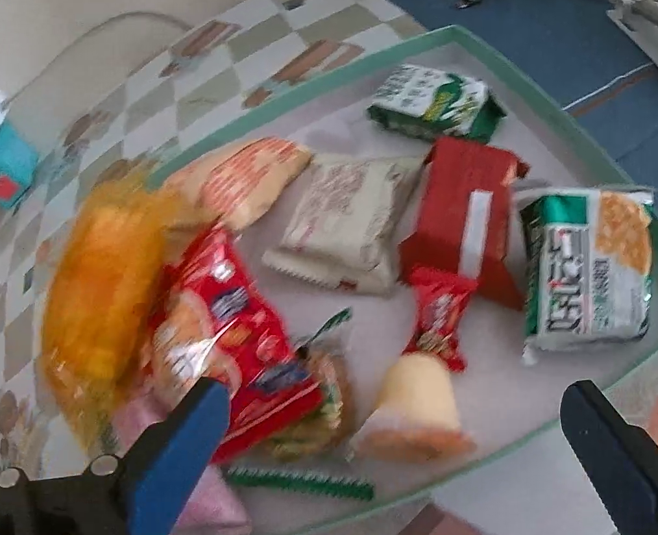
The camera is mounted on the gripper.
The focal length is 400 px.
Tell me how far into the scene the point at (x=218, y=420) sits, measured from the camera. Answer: about 9.9 centimetres
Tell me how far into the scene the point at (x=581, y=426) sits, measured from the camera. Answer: about 7.9 centimetres
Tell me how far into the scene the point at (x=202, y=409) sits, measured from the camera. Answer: about 9.2 centimetres
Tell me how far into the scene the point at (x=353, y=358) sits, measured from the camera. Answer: about 18.1 centimetres
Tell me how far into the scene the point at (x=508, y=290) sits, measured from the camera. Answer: about 15.5 centimetres
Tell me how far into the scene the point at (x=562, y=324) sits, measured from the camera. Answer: about 13.1 centimetres
